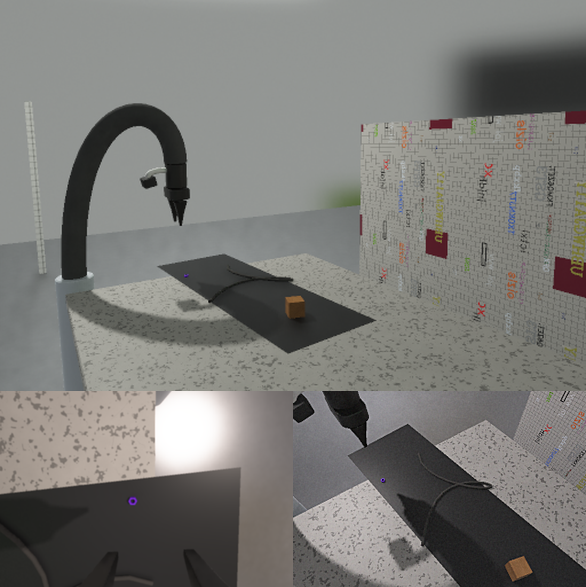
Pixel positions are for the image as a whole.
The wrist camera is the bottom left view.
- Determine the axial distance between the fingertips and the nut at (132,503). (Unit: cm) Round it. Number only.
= 14
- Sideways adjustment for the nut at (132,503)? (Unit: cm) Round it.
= left by 2
